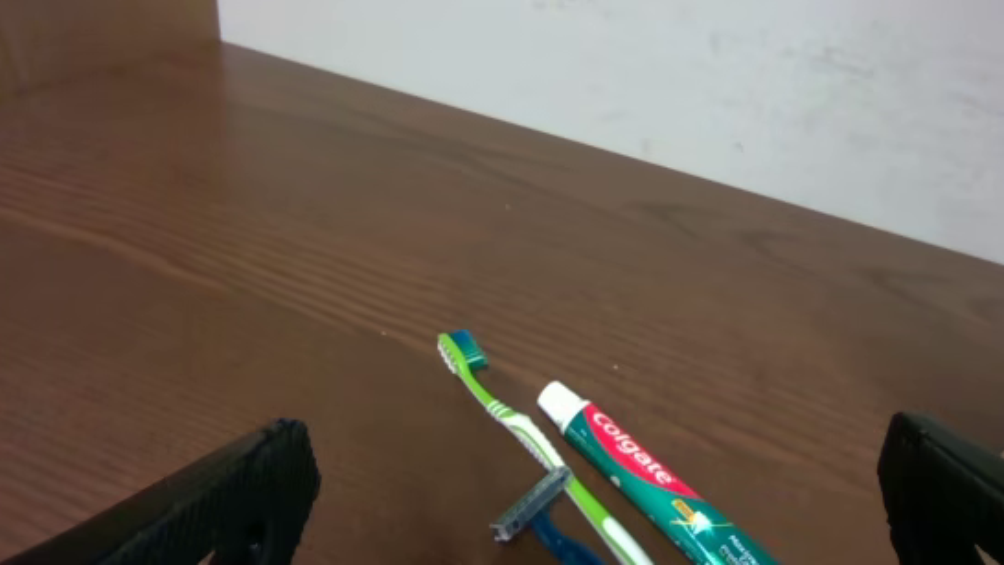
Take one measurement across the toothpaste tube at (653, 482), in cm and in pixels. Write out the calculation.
Actual span ≈ 2.1 cm
Edge pixels: (636, 503), (666, 469)
Span in pixels = √((666 - 636)² + (503 - 469)²) = 45 px
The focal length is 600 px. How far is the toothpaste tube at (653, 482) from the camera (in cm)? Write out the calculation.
Distance from the camera = focal length · actual span / span in pixels = 600 · 2.1 / 45 = 28.0 cm
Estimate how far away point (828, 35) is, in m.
0.531
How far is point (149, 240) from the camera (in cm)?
37.1
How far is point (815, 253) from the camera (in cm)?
53.3
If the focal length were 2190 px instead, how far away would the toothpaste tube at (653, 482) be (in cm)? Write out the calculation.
Distance from the camera = focal length · actual span / span in pixels = 2190 · 2.1 / 45 = 102.2 cm
